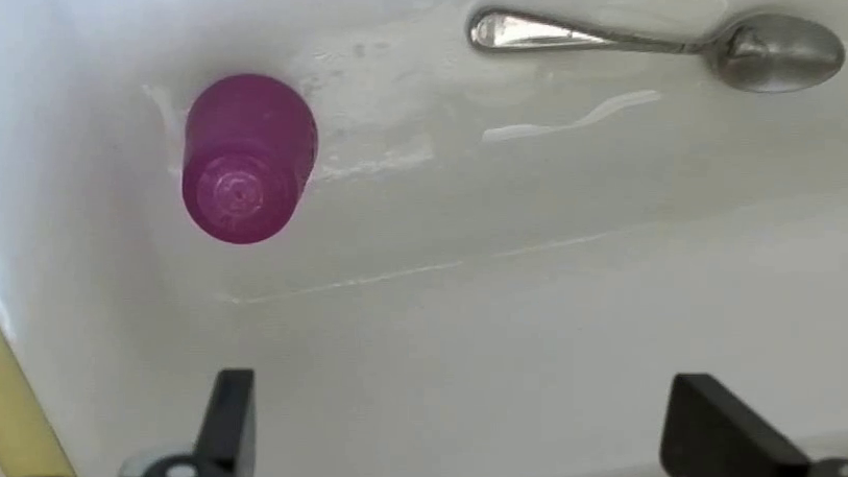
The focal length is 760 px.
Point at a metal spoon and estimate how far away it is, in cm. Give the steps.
Pixel: (777, 53)
Edge pixels: (477, 48), (844, 53)
Apparent size = √((844 - 477)² + (53 - 48)²) = 367 px
Real size ≈ 18.7 cm
Distance = focal length · real size / apparent size = 760 · 18.7 / 367 = 38.7 cm
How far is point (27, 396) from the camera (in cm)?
34.7
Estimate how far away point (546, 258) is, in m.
0.47
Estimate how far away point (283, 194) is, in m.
0.38
